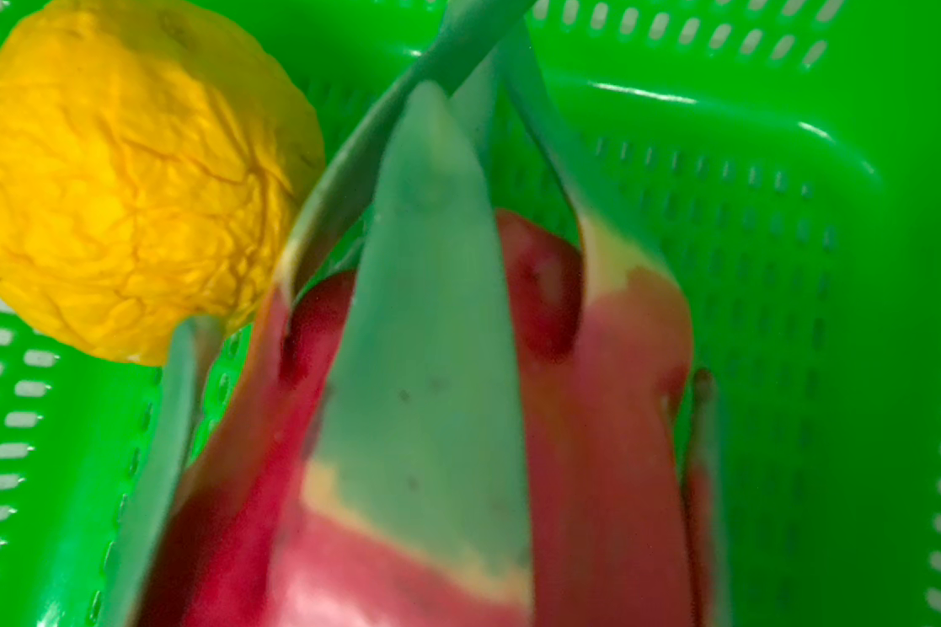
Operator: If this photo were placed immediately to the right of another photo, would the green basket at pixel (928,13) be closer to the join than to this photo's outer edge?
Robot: no
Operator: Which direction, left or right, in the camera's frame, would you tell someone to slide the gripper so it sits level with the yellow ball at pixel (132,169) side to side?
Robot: left
